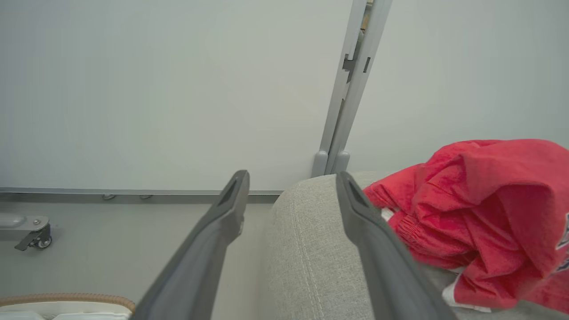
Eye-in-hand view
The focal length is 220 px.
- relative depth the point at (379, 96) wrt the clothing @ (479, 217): 15 inches.
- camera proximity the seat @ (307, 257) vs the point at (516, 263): The point at (516, 263).
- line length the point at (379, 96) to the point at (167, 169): 24 inches.
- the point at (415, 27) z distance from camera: 18 inches.
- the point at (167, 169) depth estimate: 24 inches.
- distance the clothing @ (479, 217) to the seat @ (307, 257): 7 inches.
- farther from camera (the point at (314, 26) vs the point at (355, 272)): The point at (314, 26).
